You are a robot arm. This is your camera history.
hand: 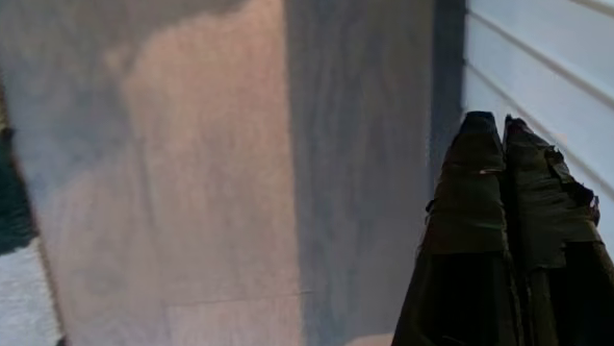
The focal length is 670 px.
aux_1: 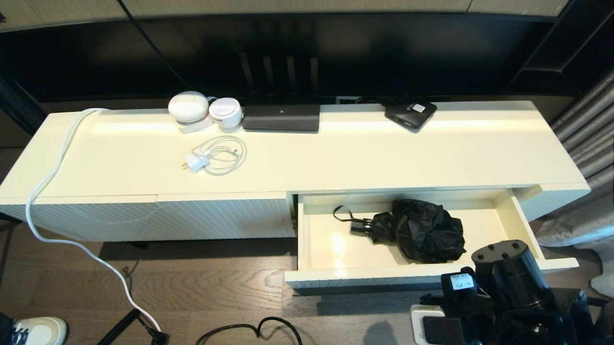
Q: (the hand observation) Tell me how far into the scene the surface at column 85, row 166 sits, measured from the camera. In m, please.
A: 0.557 m.
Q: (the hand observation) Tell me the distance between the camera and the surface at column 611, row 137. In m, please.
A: 0.150 m.
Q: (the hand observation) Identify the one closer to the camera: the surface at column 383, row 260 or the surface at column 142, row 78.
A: The surface at column 142, row 78.
